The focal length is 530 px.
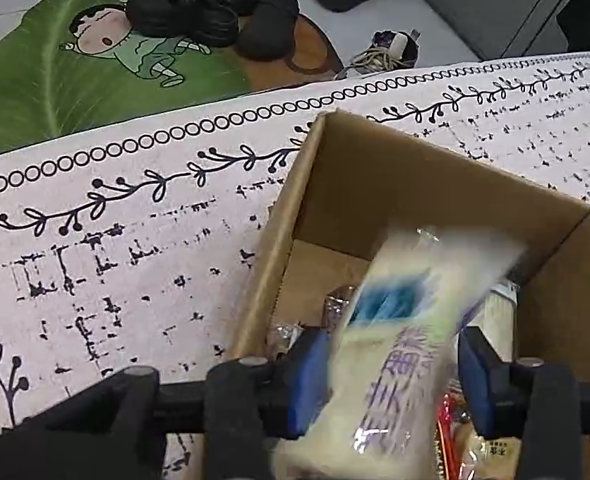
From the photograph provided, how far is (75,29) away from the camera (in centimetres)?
99.4

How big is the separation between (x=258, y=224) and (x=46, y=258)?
12.4 centimetres

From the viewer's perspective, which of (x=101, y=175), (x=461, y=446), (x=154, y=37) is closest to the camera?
(x=461, y=446)

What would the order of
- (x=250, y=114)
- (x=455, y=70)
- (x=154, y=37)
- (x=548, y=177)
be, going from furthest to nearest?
(x=154, y=37) > (x=455, y=70) > (x=548, y=177) > (x=250, y=114)

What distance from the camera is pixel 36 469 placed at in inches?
2.54

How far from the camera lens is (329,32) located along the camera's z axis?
1245 millimetres

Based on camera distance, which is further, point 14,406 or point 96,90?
point 96,90

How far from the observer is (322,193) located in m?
0.270

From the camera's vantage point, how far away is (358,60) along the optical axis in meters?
1.065

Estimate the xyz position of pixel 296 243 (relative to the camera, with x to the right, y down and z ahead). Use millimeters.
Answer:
(1, 2, 297)

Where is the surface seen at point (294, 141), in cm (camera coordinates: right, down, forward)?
(-0.1, -6.5, 34.4)

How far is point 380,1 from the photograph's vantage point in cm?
140.5

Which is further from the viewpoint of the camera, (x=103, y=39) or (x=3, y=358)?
(x=103, y=39)

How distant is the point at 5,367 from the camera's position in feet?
0.717

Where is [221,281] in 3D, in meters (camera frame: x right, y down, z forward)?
(-0.040, 0.022, 0.281)

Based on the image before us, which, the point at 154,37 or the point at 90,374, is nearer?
the point at 90,374

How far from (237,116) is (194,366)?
16.7 cm

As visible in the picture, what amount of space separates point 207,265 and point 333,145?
9.6cm

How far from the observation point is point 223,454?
73mm

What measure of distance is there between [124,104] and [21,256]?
73.1 cm

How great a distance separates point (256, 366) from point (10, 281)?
194mm

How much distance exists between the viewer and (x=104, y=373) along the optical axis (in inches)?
9.28

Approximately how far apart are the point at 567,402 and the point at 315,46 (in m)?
1.190
